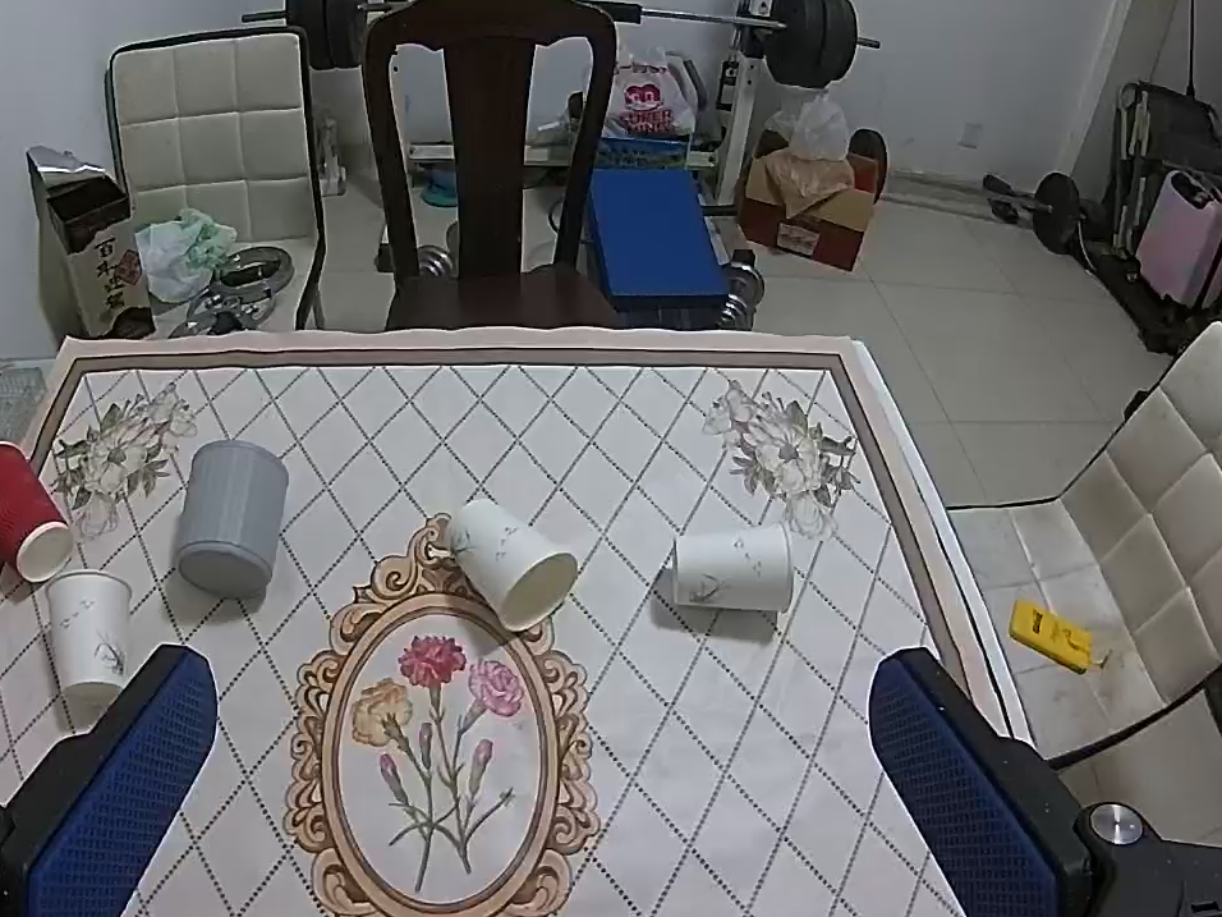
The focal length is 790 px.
Input: Given a 10 centimeters finger opening, is the white paper cup located at 508,560 narrow enough? True or false?
Output: True
Input: Which way must the grey cup located at 230,519 move to reach the white paper cup located at 508,560, left or right?
Output: Right
